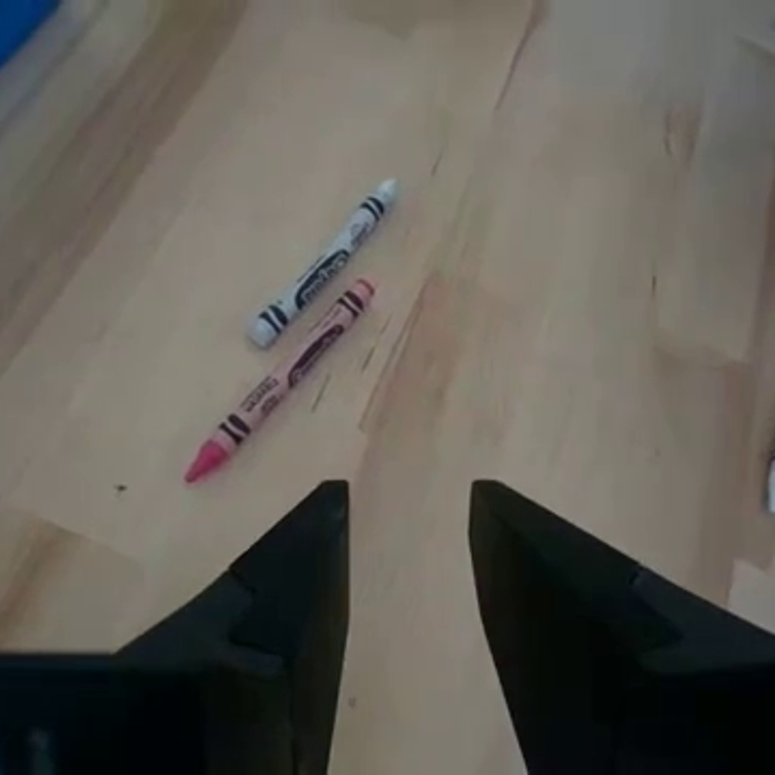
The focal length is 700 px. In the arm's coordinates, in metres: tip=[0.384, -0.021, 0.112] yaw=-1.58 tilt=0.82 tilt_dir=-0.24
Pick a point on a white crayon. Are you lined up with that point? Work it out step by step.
White crayon: pixel (319, 265)
Where the gripper would land if lowered straight down: (304, 613)
Error right in the image ≈ -0.001 m
Error up in the image ≈ 0.114 m
Image right, in the arm's axes = (cos(yaw), sin(yaw)) = (cos(-1.58), sin(-1.58)) = (-0.009, -1.000)
Image up, in the arm's axes = (-sin(yaw), cos(yaw)) = (1.000, -0.009)
Move = error right × image right + error up × image up = -0.001 × (-0.009, -1.000) + 0.114 × (1.000, -0.009) = (0.114, 0.000) m
New position = tip + move = (0.384, -0.021) + (0.114, 0.000) = (0.498, -0.021) m
Distance to move = √(0.114² + 0.000²) = 0.114 m
Lined up (within 0.02 m)? 0.114 ≥ 0.02, so no
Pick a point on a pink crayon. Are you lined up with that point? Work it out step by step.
Pink crayon: pixel (285, 379)
Where the gripper would land if lowered straight down: (304, 613)
Error right in the image ≈ -0.010 m
Error up in the image ≈ 0.072 m
Image right, in the arm's axes = (cos(yaw), sin(yaw)) = (cos(-1.58), sin(-1.58)) = (-0.009, -1.000)
Image up, in the arm's axes = (-sin(yaw), cos(yaw)) = (1.000, -0.009)
Move = error right × image right + error up × image up = -0.010 × (-0.009, -1.000) + 0.072 × (1.000, -0.009) = (0.072, 0.009) m
New position = tip + move = (0.384, -0.021) + (0.072, 0.009) = (0.456, -0.012) m
Distance to move = √(0.072² + 0.009²) = 0.073 m
Lined up (within 0.02 m)? 0.073 ≥ 0.02, so no
